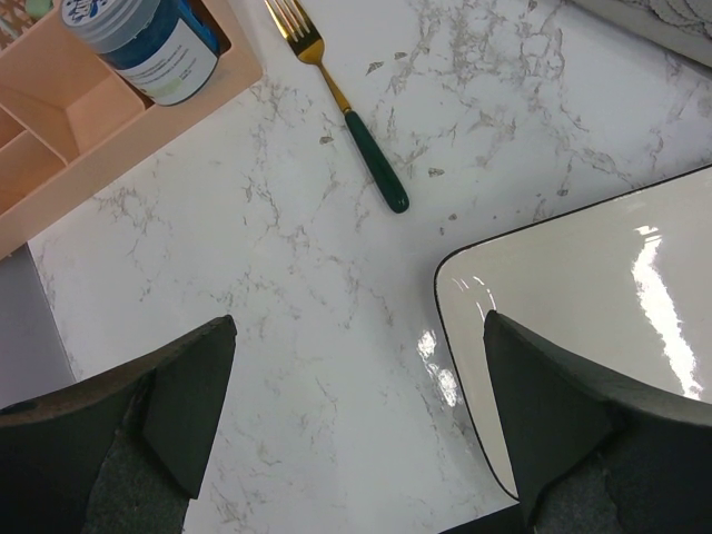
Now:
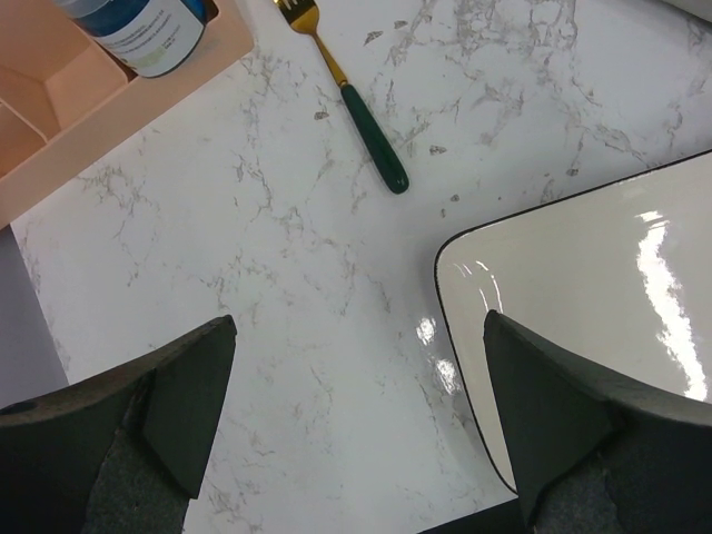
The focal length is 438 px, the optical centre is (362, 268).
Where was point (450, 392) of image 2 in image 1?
[450, 402]
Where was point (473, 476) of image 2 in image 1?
[473, 483]
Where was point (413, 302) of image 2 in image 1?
[414, 315]
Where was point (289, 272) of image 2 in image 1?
[296, 287]
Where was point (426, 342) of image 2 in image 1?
[427, 353]
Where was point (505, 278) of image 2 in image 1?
[501, 292]
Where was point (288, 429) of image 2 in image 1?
[294, 439]
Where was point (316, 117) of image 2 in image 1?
[321, 141]
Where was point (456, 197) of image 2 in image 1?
[454, 216]
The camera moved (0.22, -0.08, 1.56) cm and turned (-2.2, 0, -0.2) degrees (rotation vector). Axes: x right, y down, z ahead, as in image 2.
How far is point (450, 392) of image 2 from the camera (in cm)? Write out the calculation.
Match in image 1: (450, 402)
Lens distortion: small
Corrected for the turn = (450, 402) rotated by (2.2, 0, 0.2) degrees = (449, 384)
Shift in y = 384 - 392 = -8 px, too small to triangulate
Estimated depth ≈ 27.8 cm
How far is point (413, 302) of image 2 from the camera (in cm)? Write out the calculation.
Match in image 1: (414, 315)
Lens distortion: small
Corrected for the turn = (414, 315) rotated by (2.2, 0, 0.2) degrees = (414, 298)
Shift in y = 298 - 302 = -4 px, too small to triangulate
Estimated depth ≈ 28.5 cm
